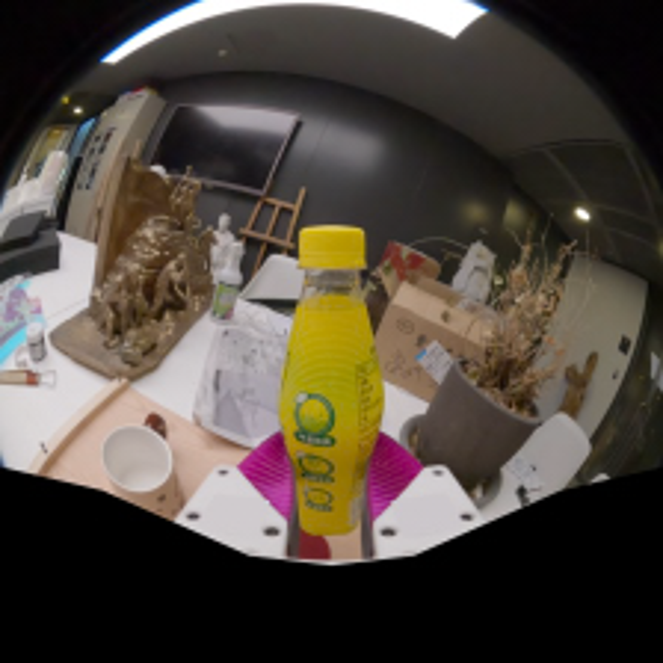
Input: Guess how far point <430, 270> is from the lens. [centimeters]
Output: 184.1
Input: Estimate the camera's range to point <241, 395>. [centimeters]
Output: 46.0
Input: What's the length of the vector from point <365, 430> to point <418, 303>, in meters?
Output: 0.637
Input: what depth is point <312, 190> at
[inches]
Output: 83.0
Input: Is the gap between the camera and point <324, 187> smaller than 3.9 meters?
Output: Yep
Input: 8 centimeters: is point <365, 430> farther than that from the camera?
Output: Yep
